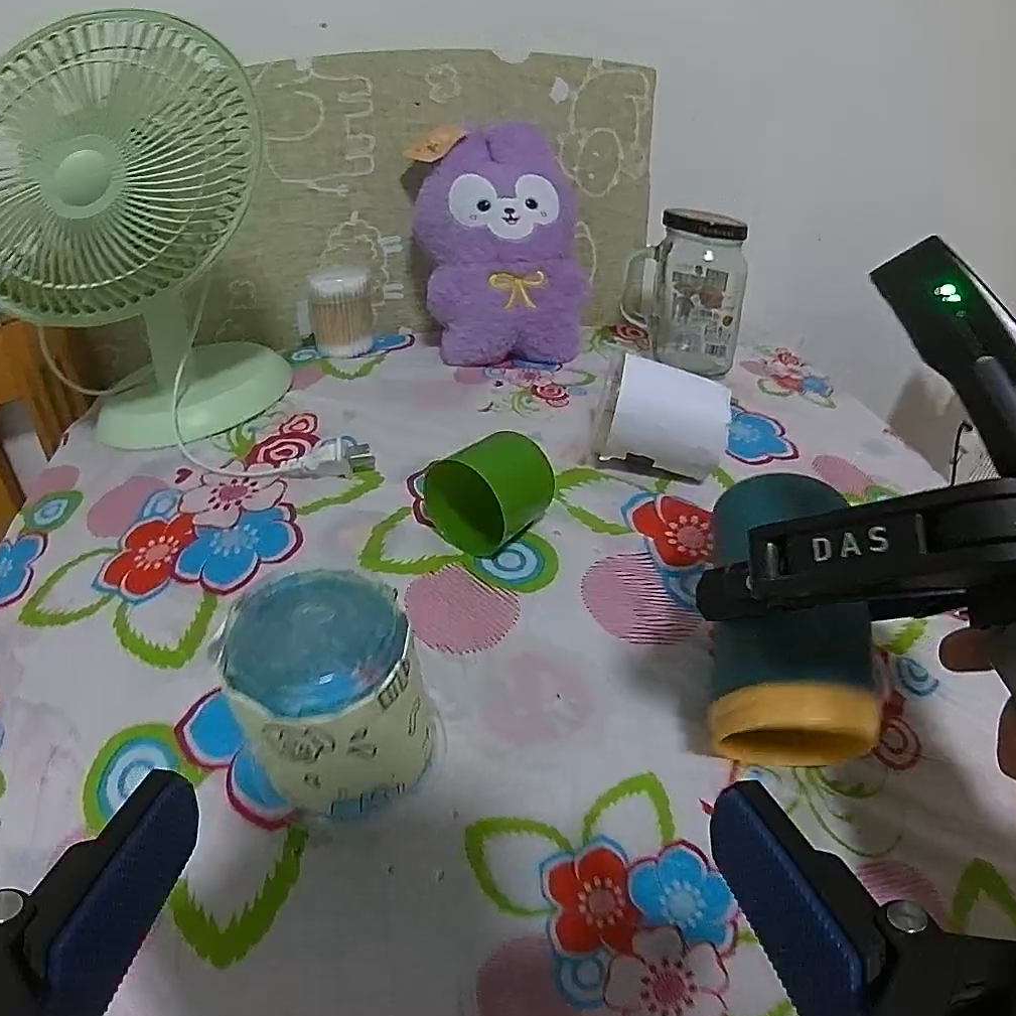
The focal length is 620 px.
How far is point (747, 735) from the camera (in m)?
0.22
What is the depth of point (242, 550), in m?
0.33
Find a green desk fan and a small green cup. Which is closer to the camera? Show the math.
Green desk fan: pixel (100, 165), depth ≈ 24.6 cm
Small green cup: pixel (496, 474), depth ≈ 28.9 cm
Comparison: 24.6 < 28.9
Closer: green desk fan
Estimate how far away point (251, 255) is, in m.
0.49
